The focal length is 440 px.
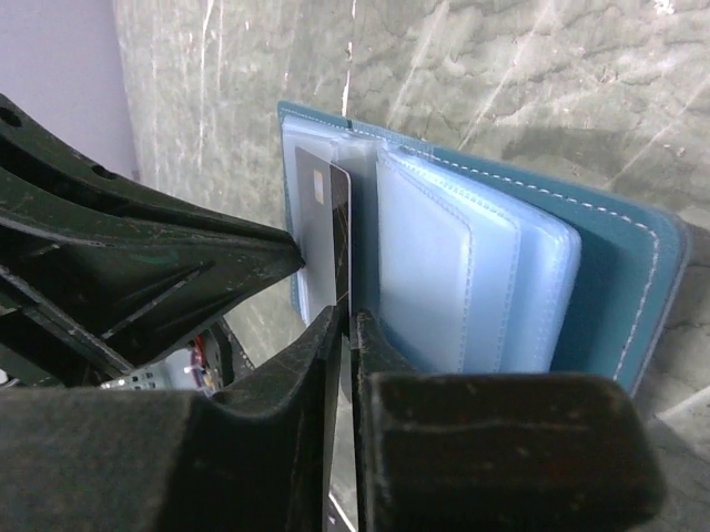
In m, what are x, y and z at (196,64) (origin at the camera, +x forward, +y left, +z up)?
(0.287, 0.110, 0.132)

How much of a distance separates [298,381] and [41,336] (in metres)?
0.124

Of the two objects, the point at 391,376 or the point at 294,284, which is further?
the point at 294,284

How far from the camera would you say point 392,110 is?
13.7cm

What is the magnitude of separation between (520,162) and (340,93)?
81mm

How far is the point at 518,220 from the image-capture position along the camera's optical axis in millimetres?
87

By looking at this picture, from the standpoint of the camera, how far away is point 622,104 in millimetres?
82

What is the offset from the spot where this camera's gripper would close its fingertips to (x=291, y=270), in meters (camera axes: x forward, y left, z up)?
(0.041, 0.028, 0.013)

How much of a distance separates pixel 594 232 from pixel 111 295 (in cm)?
16.2

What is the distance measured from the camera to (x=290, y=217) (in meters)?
0.196

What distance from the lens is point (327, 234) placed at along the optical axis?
161 millimetres

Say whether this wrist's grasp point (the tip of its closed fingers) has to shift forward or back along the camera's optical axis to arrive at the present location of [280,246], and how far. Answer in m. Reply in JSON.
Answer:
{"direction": "forward", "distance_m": 0.034}

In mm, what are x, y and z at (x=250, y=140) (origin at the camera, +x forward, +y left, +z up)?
(238, 62, 67)

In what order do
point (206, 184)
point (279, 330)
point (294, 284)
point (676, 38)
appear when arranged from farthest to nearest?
1. point (206, 184)
2. point (279, 330)
3. point (294, 284)
4. point (676, 38)

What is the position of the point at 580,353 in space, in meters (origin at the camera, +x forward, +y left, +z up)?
(0.095, -0.048, -0.020)

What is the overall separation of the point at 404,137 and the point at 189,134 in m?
0.265

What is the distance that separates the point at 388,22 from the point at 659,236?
0.317ft

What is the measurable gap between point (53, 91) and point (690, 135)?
0.646 metres

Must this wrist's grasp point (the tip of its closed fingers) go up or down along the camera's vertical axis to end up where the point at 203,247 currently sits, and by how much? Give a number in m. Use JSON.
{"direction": "up", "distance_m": 0.023}

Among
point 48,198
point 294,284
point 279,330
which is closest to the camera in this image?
point 48,198

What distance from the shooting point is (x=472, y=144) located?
0.113m

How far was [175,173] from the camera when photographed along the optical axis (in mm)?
407

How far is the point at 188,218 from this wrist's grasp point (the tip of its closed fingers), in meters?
0.079

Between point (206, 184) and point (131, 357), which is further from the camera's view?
point (206, 184)

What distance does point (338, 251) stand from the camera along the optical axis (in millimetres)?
155

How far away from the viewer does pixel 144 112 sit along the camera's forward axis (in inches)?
18.73

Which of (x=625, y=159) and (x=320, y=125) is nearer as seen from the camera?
(x=625, y=159)
